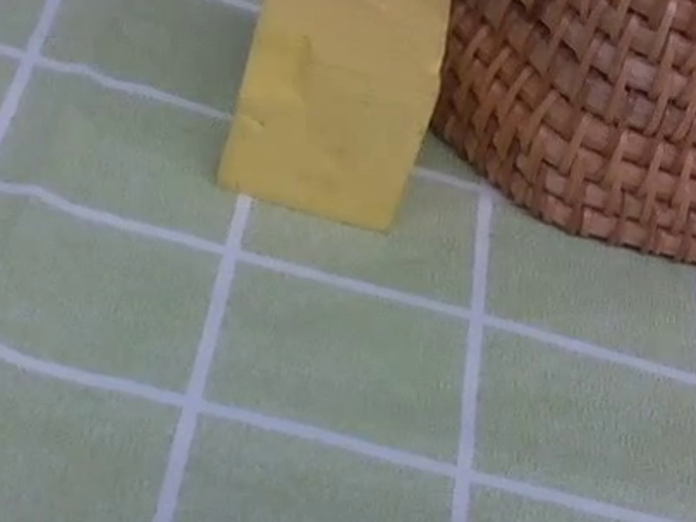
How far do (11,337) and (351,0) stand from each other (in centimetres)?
8.6

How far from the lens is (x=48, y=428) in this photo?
240mm

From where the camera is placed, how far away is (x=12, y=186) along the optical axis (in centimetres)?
27.8

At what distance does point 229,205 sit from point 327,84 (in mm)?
31

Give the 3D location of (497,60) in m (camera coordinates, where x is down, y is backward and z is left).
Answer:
(-0.038, -0.300, -0.029)

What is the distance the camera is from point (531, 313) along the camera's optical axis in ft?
0.944

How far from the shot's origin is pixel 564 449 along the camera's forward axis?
10.39 inches

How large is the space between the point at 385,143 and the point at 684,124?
0.185 feet

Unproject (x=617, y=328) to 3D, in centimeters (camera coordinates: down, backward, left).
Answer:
(1.3, -29.0, -5.1)

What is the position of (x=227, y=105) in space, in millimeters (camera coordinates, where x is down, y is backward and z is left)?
(-31, -310, 24)

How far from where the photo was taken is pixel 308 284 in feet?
0.912

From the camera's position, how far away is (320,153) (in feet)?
0.927

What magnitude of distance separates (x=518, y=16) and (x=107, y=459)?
0.382 feet

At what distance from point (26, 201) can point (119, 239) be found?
0.018 metres

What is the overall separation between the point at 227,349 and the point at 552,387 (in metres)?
0.059

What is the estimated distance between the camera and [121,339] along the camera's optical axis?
0.844ft

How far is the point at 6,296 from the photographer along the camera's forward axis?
0.847 feet

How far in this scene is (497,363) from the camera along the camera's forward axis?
0.275m
